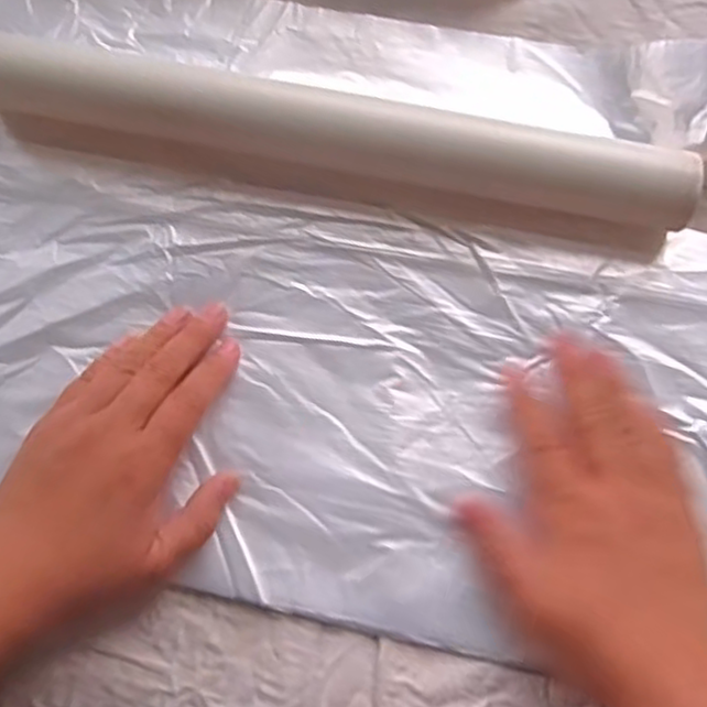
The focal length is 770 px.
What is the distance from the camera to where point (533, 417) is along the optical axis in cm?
36.9

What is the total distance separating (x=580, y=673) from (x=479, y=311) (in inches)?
6.25

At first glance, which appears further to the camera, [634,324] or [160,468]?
[634,324]

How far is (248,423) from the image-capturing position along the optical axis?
14.58 inches

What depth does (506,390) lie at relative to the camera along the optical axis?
14.77 inches

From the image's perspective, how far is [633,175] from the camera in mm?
363

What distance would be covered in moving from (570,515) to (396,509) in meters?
0.076

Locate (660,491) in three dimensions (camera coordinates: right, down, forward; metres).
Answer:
(0.128, 0.055, 0.340)

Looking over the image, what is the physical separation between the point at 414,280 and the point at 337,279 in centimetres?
3.9

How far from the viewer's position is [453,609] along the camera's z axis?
35.5cm

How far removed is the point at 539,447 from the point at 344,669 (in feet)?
0.424

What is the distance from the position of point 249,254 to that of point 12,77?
5.92 inches

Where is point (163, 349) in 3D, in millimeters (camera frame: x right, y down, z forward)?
(-90, -4, 359)

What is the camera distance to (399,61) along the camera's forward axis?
15.99 inches

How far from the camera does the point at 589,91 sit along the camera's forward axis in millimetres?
402

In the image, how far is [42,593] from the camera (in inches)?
12.42

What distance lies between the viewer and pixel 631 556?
328 millimetres

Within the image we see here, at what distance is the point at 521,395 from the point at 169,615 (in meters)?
0.189

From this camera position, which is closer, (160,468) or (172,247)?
(160,468)

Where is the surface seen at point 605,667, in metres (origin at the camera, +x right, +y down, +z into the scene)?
(0.096, 0.118, 0.318)
